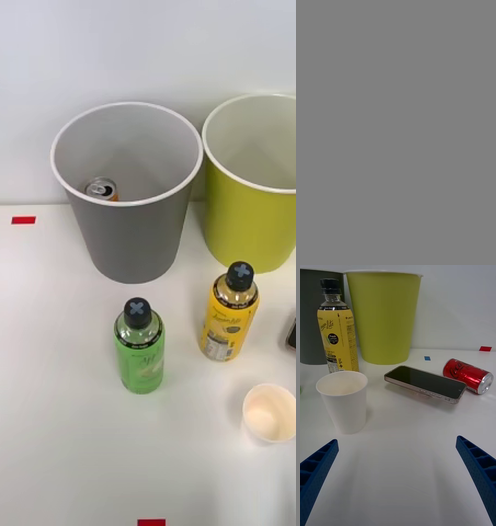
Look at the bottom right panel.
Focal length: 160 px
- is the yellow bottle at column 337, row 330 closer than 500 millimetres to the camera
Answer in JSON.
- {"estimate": true}
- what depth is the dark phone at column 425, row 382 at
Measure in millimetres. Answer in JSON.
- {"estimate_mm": 324}
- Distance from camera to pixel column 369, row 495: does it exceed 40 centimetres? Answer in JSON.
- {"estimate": false}
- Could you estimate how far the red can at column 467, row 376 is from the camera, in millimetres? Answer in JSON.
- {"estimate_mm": 360}
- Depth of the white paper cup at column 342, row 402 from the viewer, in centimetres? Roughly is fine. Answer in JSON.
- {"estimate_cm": 21}
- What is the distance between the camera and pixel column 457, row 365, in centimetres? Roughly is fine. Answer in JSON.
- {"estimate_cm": 38}
